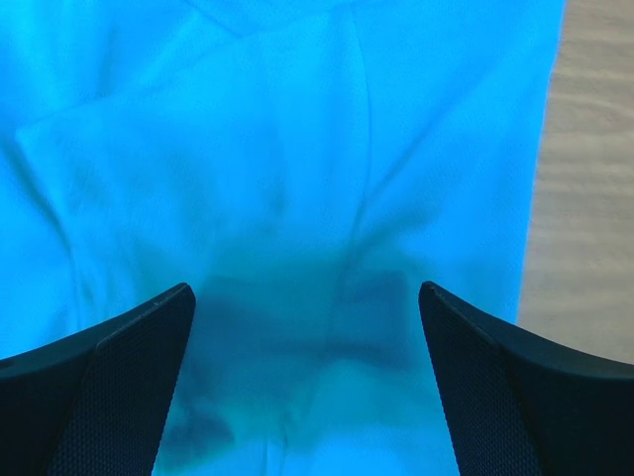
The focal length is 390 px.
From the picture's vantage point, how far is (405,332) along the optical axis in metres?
0.164

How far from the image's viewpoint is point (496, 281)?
16.4 cm

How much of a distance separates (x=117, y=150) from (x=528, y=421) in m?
0.165

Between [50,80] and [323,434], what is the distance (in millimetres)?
186

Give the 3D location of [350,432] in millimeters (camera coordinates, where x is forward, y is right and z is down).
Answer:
(168, 13, 84)

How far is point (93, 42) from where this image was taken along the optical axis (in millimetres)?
153

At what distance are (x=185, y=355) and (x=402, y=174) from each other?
0.118 metres

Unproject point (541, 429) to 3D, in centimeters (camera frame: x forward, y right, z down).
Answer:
(6.7, 3.9, 3.3)

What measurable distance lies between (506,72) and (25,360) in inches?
7.20

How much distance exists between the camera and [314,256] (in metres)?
0.162

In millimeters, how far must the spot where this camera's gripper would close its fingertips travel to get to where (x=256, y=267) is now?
26

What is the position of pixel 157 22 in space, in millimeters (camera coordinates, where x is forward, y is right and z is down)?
(152, -64, -86)

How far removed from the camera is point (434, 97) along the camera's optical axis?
0.515ft

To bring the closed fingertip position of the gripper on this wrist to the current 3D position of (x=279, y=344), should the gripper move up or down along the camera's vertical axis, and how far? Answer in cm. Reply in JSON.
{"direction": "down", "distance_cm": 2.5}

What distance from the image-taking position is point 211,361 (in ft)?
0.541

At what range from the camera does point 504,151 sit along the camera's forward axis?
16.0cm

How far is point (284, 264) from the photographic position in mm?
162

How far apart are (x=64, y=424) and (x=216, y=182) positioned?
10.4 cm

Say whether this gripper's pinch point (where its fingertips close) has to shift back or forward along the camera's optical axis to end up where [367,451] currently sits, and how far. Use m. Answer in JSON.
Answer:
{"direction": "forward", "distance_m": 0.021}

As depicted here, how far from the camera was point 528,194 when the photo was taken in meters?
0.162

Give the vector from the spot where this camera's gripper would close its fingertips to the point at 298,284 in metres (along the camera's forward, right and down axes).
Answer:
(0.014, -0.003, -0.001)

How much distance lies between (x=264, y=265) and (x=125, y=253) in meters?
0.059
